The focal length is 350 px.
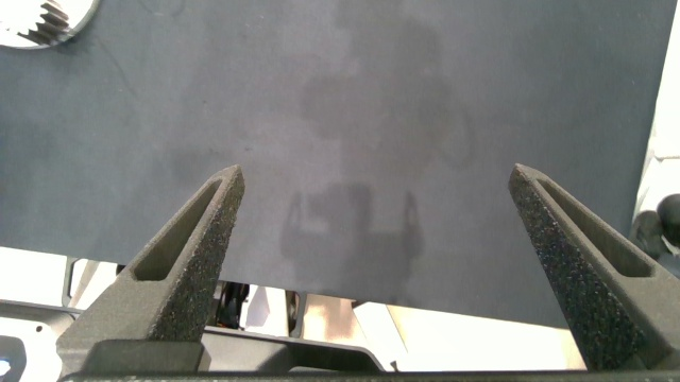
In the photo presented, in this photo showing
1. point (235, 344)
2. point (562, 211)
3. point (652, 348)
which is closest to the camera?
point (652, 348)

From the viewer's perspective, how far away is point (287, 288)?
12.92 inches

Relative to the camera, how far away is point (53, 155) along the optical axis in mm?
315

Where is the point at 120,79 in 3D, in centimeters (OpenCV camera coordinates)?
(-20.6, -10.3, 31.4)

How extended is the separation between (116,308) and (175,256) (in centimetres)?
2.3

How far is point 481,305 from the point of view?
1.093ft

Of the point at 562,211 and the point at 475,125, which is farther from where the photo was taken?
the point at 475,125

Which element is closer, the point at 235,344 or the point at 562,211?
the point at 562,211

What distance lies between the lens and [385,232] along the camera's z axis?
12.89 inches

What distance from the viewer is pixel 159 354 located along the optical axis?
62 millimetres

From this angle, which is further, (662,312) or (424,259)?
(424,259)

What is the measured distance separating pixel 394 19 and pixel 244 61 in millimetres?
144

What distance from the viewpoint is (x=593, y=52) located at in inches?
12.85

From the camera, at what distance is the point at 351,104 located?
1.055 feet

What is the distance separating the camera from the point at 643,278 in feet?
0.247

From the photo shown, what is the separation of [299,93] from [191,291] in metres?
0.263

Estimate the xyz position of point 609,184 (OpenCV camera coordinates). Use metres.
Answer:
(0.256, -0.007, 0.331)

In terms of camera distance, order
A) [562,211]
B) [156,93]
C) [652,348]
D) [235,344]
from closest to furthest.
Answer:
[652,348], [562,211], [156,93], [235,344]

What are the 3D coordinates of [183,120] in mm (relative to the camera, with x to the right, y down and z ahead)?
(-149, -66, 317)

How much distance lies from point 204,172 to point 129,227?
3.46 inches

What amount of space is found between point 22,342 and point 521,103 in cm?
55.4

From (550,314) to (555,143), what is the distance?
0.167 m

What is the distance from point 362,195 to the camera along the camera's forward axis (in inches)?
12.81
